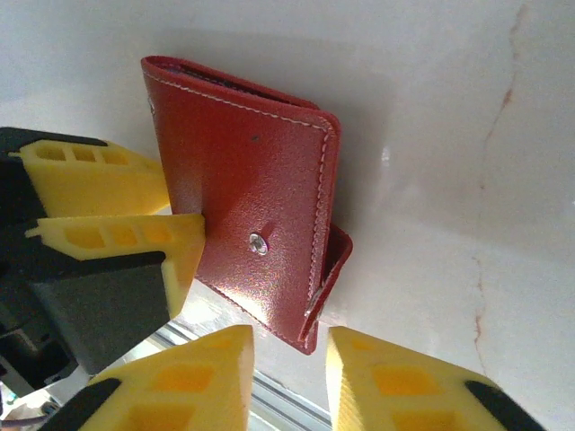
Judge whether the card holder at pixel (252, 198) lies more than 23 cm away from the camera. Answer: no
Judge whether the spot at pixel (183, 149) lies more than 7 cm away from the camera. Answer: yes
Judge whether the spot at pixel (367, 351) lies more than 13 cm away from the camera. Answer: no
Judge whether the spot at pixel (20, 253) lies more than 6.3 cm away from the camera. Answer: yes
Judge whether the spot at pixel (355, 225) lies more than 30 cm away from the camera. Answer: no
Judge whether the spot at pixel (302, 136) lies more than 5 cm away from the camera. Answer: yes
